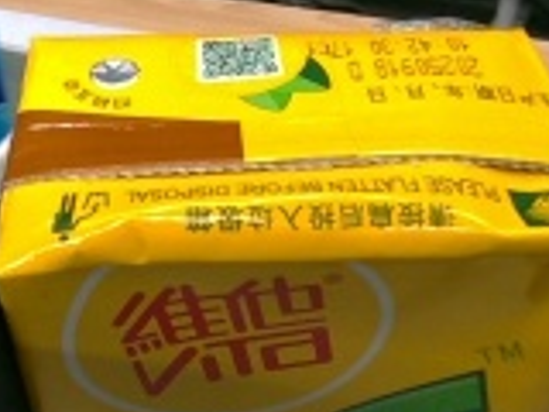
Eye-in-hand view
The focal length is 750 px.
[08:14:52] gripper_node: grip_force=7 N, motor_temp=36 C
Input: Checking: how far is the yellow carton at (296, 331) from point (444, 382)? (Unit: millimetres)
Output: 18
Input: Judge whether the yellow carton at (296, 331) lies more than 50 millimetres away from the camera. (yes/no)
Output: Yes
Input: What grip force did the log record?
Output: 7 N
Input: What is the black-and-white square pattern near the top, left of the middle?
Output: A QR code
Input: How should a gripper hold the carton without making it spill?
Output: Grip the sides gently, without squeezing
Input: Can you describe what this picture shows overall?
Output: A yellow drink carton fills most of the view, seen close up from above its sealed top. The top has upside-down printing, a QR code, a brown patch and green shapes, while the front carries large red Chinese characters inside a pale oval. A light brown surface shows behind it.
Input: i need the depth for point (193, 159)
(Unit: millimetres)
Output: 68
